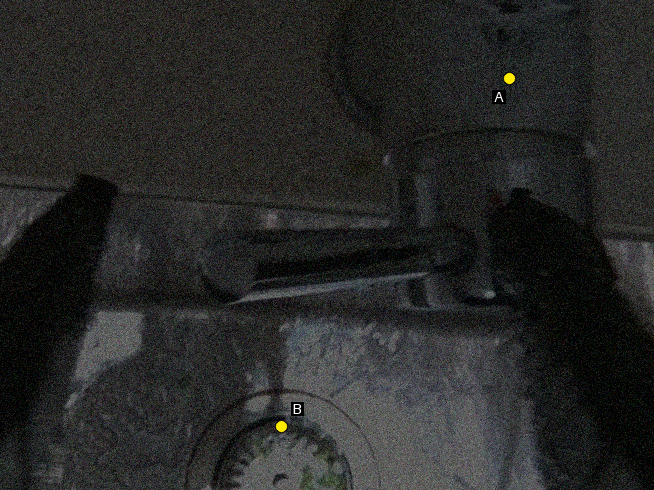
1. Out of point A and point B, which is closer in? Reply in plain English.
Comparing point A and point B, the smaller distance from the camera belongs to point A.
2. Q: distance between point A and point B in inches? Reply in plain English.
Measured point to point, point A and point B are 11.4 in apart.
